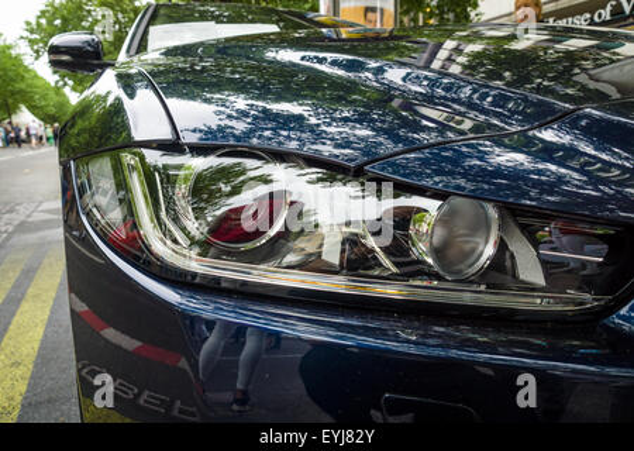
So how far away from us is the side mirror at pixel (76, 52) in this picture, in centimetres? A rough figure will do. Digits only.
251
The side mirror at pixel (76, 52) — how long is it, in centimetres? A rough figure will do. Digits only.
23
